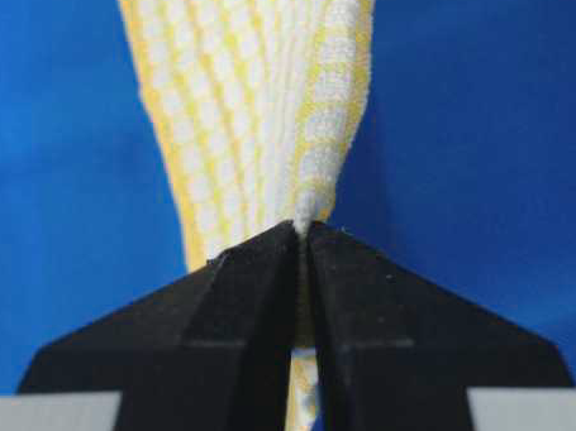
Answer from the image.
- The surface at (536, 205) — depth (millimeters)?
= 280
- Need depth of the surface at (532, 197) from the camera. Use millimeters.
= 282
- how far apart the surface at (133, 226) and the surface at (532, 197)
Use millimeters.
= 150
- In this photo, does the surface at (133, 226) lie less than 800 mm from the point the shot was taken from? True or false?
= True
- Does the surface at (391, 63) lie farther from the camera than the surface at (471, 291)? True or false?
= True
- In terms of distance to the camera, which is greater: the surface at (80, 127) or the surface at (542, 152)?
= surface at (80, 127)
